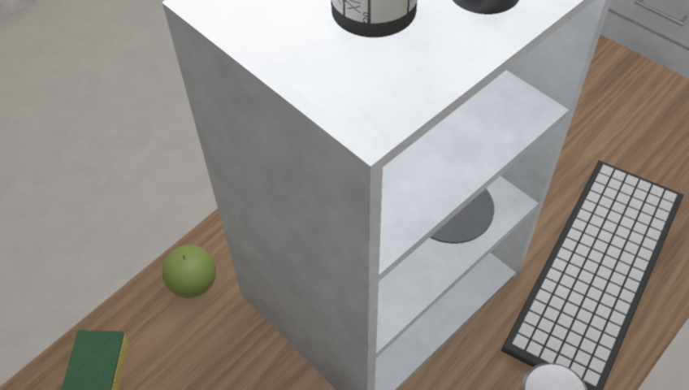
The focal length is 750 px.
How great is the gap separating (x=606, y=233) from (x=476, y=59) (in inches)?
22.46

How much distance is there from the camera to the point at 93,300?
1.861m

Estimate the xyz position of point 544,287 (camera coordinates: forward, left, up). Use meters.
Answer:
(1.003, -0.269, -0.124)

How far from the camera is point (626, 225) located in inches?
41.69

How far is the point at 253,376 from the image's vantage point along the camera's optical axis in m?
0.954

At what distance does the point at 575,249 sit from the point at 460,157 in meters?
0.394

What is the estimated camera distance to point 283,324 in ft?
3.110

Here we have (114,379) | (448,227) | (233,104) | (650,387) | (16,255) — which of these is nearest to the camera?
(233,104)

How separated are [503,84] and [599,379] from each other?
404 millimetres

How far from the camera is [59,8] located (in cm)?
252.4

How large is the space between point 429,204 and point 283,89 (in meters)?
0.204

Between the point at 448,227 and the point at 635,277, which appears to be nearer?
the point at 448,227

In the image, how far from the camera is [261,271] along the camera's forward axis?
879 millimetres

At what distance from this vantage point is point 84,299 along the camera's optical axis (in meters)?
1.863

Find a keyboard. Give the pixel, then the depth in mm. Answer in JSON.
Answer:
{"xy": [595, 275], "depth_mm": 1015}

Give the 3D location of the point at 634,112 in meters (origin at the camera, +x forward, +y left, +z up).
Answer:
(1.208, -0.470, 0.133)

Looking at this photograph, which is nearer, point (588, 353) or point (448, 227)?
point (448, 227)

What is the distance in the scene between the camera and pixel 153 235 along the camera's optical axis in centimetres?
197.3
